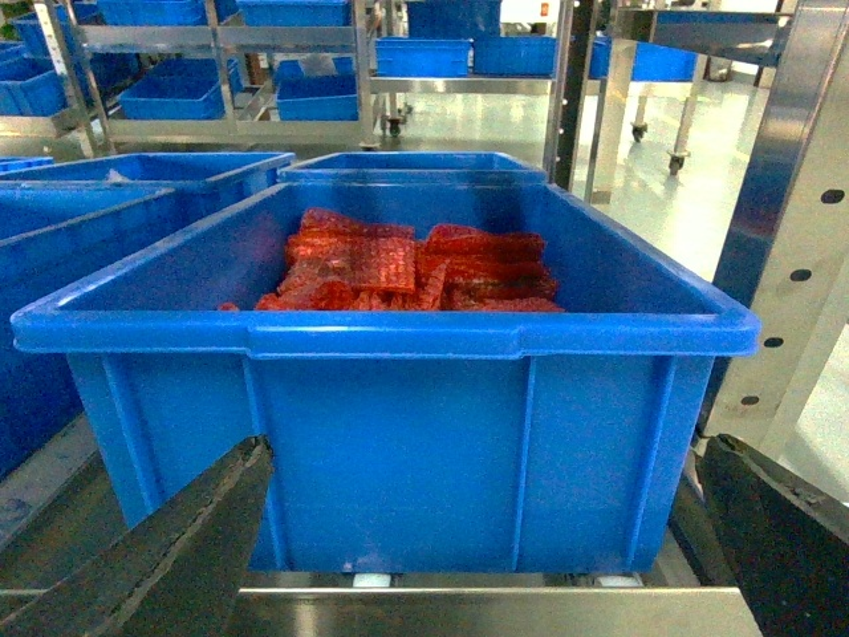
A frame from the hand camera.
To grasp the perforated steel post at pixel x=796, y=199, the jaws have to slide right.
The forward distance from the fingertips along the tool axis to the perforated steel post at pixel x=796, y=199 is 0.229 metres.
